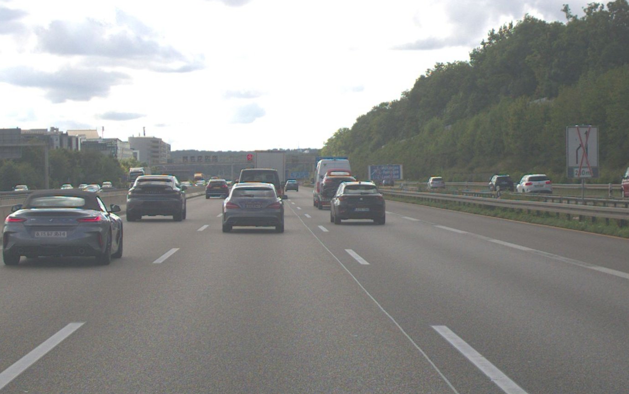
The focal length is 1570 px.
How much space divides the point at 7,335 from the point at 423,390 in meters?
5.32

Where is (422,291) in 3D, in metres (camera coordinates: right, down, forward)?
(1.46, 1.26, 21.16)

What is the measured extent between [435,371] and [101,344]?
349 cm

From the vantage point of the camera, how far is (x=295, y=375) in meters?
12.2

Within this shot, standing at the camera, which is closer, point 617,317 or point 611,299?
point 617,317

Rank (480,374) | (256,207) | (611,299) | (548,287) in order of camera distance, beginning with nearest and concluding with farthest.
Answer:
(480,374), (611,299), (548,287), (256,207)

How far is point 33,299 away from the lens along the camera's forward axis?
19515mm

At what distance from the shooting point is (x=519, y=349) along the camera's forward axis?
14.3 meters

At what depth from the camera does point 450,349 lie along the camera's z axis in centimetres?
1423

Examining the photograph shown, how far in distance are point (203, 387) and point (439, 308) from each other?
290 inches

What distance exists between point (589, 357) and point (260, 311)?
535 centimetres

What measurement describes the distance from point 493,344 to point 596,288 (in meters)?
7.65

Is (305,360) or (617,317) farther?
(617,317)

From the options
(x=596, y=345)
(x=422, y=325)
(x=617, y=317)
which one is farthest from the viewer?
(x=617, y=317)

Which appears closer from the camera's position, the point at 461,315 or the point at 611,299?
the point at 461,315

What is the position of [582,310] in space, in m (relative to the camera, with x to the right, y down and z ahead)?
(3.14, 1.32, 18.48)

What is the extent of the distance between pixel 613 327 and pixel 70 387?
22.9 ft

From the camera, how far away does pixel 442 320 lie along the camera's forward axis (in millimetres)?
17131

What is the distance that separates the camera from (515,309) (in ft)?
60.9

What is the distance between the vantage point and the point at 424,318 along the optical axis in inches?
680

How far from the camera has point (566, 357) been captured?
45.0 feet

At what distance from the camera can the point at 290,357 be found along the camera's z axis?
13.5 m

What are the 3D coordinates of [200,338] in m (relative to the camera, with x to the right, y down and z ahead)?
(-1.09, 1.34, 14.99)
